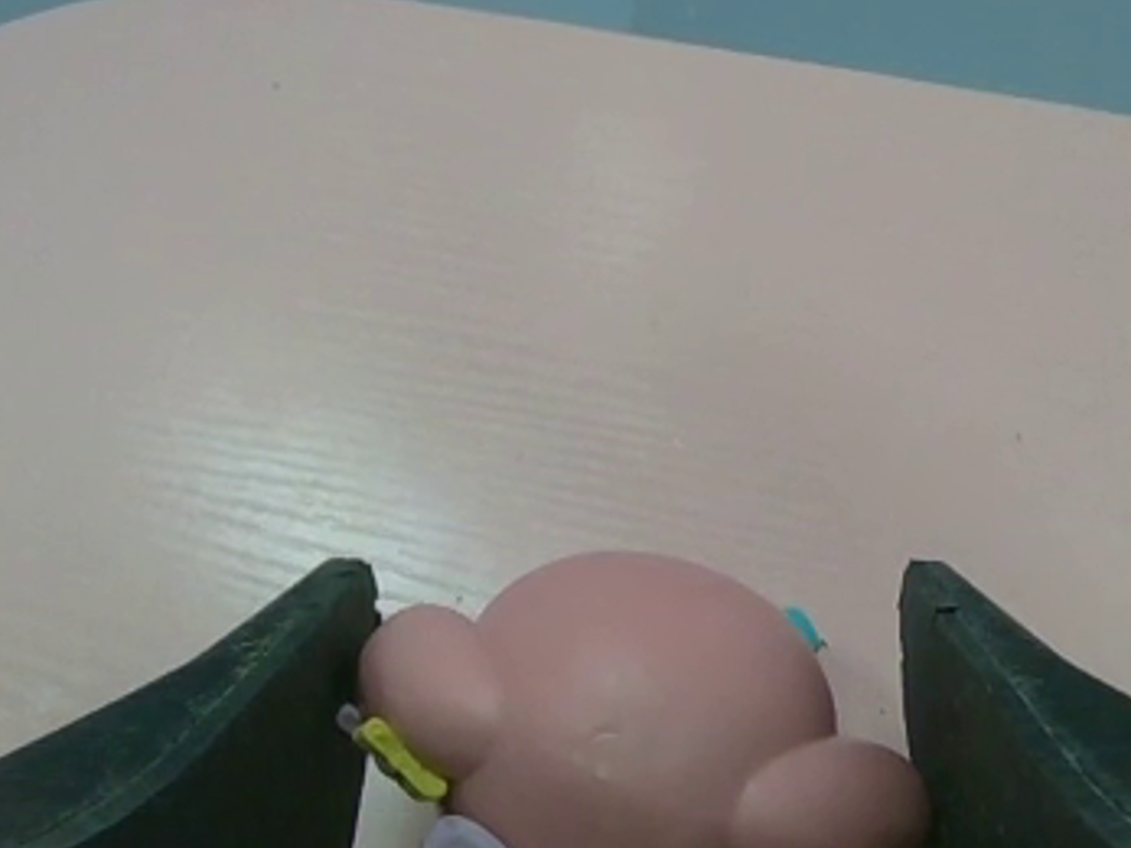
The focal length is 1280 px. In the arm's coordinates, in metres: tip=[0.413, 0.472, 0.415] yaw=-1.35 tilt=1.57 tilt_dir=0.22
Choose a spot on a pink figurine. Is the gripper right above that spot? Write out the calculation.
Pink figurine: at (620, 728)
Where the gripper would land: (640, 593)
Error right in the image ~ -0.001 m
Error up in the image ~ -0.026 m
Image right, in the arm's axes = (cos(yaw), sin(yaw)) = (cos(-1.35), sin(-1.35)) = (0.219, -0.976)
Image up, in the arm's axes = (-sin(yaw), cos(yaw)) = (0.976, 0.219)
Move = error right * image right + error up * image up = -0.001 * (0.219, -0.976) + (-0.026) * (0.976, 0.219) = (-0.026, -0.005) m
Goal = tip + move = (0.413, 0.472) + (-0.026, -0.005) = (0.387, 0.467) m
Length of the move = sqrt((-0.026)**2 + (-0.005)**2) = 0.026 m
Lined up (within 0.02 m)? 0.026 >= 0.02, so no
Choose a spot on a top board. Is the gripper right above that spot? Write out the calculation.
Top board: at (620, 223)
Where the gripper would land: (640, 593)
Error right in the image ~ -0.005 m
Error up in the image ~ 0.090 m
Image right, in the arm's axes = (cos(yaw), sin(yaw)) = (cos(-1.35), sin(-1.35)) = (0.219, -0.976)
Image up, in the arm's axes = (-sin(yaw), cos(yaw)) = (0.976, 0.219)
Move = error right * image right + error up * image up = -0.005 * (0.219, -0.976) + 0.090 * (0.976, 0.219) = (0.087, 0.025) m
Goal = tip + move = (0.413, 0.472) + (0.087, 0.025) = (0.500, 0.497) m
Length of the move = sqrt(0.087**2 + 0.025**2) = 0.091 m
Lined up (within 0.02 m)? 0.091 >= 0.02, so no
